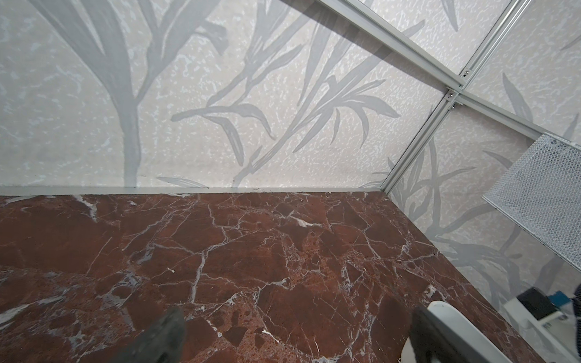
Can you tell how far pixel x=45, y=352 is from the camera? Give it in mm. Pixel x=45, y=352 sits about 233mm away.
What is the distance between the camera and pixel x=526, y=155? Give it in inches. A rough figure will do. It's about 20in away.
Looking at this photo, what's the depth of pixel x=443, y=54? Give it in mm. Roughly 612mm.
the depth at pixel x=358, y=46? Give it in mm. 494mm, roughly.
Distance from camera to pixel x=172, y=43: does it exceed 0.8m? No
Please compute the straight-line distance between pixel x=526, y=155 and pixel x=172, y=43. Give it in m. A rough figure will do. Close to 0.74m.
